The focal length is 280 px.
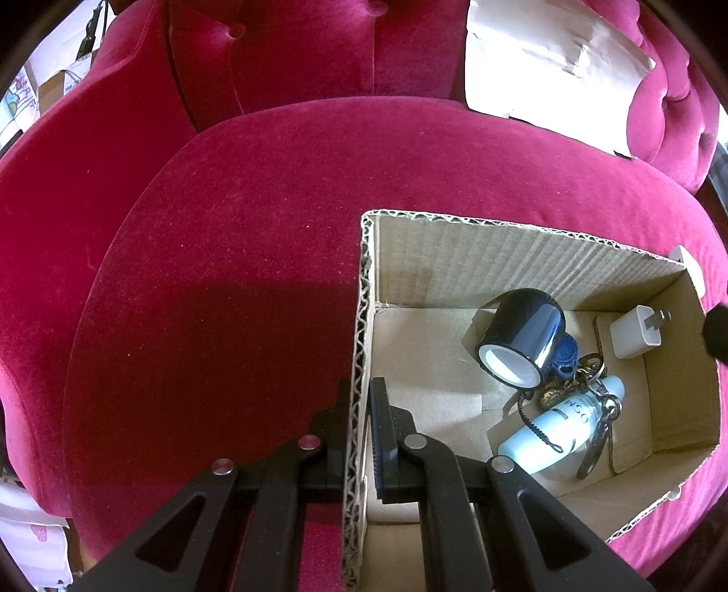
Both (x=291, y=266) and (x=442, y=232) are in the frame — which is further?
(x=291, y=266)

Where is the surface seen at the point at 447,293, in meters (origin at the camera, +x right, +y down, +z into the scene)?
(0.041, -0.006, 0.133)

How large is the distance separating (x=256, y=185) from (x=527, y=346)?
0.228m

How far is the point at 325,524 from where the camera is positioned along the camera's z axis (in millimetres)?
106

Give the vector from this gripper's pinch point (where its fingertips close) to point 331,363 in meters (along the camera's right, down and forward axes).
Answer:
(-0.017, -0.004, 0.018)

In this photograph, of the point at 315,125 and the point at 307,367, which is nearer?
the point at 307,367

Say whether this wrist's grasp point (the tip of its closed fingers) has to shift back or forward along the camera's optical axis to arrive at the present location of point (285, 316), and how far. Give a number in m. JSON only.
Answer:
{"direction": "forward", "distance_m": 0.030}

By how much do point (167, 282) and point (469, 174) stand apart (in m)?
0.263

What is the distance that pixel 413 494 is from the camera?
0.064 meters

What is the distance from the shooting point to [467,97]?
230 millimetres

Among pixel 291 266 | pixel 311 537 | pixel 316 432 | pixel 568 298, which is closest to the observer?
pixel 316 432

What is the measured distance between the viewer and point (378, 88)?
0.273 metres

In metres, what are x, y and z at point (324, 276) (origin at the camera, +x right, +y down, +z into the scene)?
(-0.024, -0.018, 0.171)

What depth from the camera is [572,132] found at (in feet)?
0.821

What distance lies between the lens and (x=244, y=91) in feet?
0.895

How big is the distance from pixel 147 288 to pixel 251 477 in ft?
0.627

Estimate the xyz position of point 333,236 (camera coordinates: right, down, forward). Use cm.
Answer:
(-2.0, -4.7, 18.3)

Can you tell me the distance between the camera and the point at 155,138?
0.225 m

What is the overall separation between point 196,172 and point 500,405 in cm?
33.2

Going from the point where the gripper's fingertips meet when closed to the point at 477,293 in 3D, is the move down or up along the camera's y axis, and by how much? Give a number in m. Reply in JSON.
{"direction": "up", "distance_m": 0.041}

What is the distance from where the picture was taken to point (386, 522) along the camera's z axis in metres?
0.105

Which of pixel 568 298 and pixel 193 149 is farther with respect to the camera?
pixel 193 149

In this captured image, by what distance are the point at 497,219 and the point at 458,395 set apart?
0.138 m

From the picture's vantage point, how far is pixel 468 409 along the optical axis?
123 mm

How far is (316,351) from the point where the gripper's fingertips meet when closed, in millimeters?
34

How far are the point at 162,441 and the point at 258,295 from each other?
0.120 meters

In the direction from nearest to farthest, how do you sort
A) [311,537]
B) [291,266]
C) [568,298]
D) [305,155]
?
1. [311,537]
2. [568,298]
3. [291,266]
4. [305,155]
